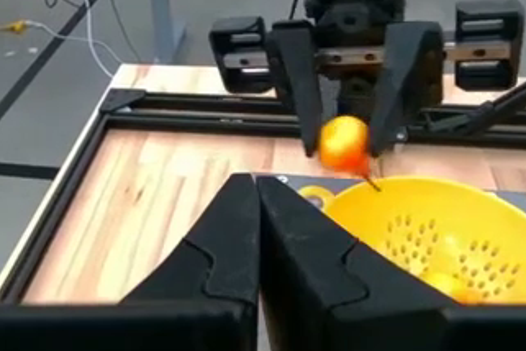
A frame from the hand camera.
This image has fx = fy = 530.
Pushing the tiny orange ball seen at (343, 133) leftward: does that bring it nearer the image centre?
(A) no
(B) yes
(B)
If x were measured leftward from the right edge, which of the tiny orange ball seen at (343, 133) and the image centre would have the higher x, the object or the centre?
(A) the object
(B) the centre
(B)
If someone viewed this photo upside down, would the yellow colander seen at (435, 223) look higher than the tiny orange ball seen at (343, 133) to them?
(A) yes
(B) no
(A)
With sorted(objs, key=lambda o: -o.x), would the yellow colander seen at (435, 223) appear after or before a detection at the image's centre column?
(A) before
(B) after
(A)
